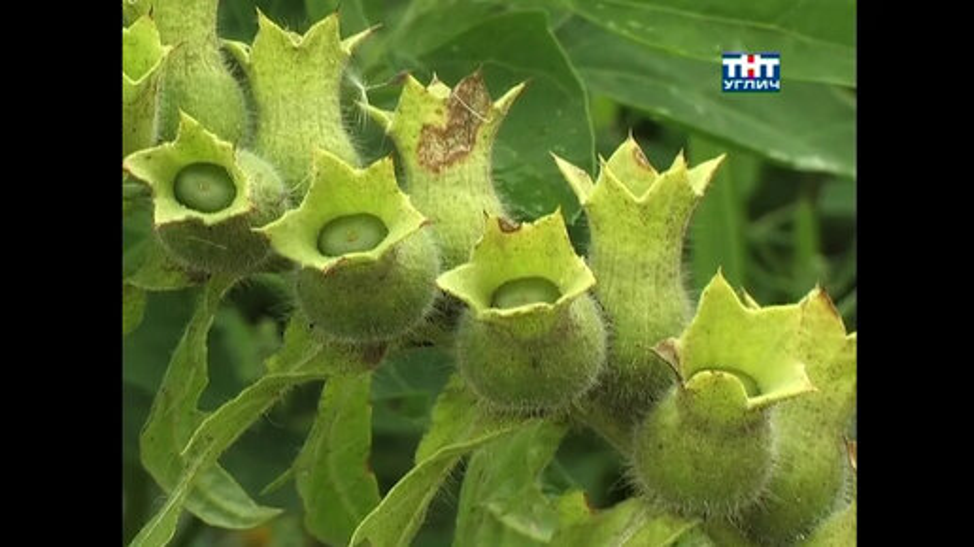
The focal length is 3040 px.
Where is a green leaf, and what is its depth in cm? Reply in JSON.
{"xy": [718, 112], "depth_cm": 36.5}
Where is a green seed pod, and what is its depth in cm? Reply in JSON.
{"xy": [638, 266], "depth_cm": 28.5}
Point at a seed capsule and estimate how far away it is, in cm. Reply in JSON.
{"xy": [204, 187], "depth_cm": 28.1}
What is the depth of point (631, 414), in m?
0.29
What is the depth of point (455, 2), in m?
0.35
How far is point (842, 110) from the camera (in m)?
0.39
